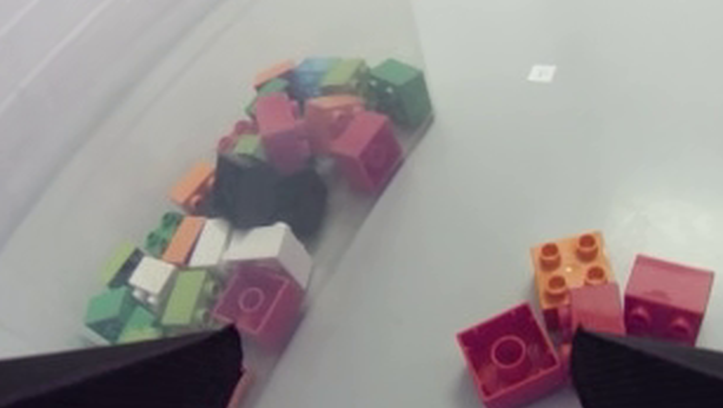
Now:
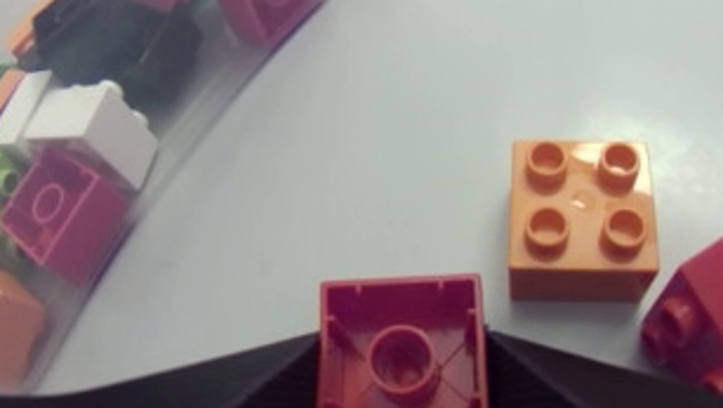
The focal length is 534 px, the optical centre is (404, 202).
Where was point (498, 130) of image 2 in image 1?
[524, 229]
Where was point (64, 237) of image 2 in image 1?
[270, 319]
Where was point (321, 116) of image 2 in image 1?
[417, 235]
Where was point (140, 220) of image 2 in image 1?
[308, 310]
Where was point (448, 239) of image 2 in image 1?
[504, 293]
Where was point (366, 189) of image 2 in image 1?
[452, 274]
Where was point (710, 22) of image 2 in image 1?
[650, 134]
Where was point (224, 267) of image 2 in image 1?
[372, 330]
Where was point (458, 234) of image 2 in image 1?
[509, 290]
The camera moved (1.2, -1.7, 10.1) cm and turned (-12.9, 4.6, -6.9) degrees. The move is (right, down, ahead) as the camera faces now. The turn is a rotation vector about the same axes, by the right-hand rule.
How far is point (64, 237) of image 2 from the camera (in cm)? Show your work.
Same point in image 1: (270, 319)
Lens distortion: too large to triangulate
Depth ~ 12.7 cm
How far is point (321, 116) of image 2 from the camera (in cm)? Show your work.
Same point in image 1: (417, 235)
Lens distortion: small
Corrected for the turn = (417, 235) rotated by (12.9, -4.6, 6.9) degrees = (377, 113)
Disparity in x = 377 - 321 = 56 px
Pixels from centre = 377 - 404 = -27 px
Depth = (focal length * move right - pixels from centre * move ahead) / disparity = (534 * 1.2 - (-27) * 10.1) / 56 = (640.8 - (-272.7)) / 56 = 913.5 / 56 = 16.3 cm
